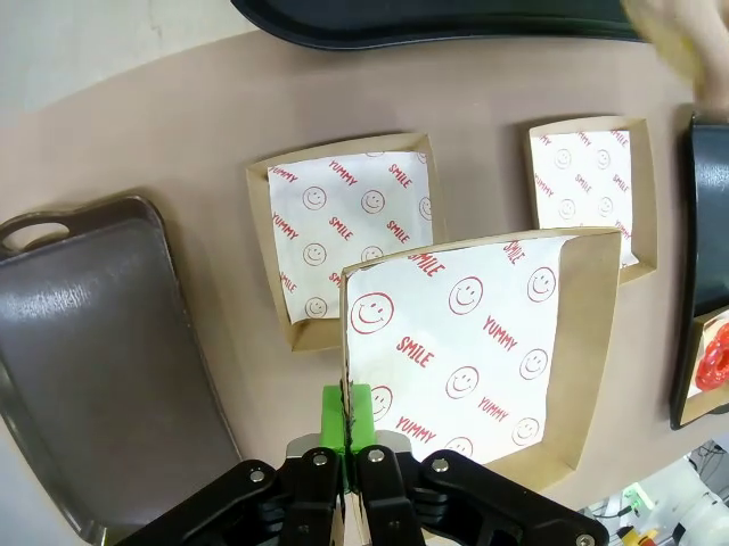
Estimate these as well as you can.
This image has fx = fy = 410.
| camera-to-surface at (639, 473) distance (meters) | 0.439 |
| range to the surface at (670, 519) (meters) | 0.518 |
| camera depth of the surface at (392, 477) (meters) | 0.090 |
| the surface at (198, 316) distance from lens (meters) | 0.324 |
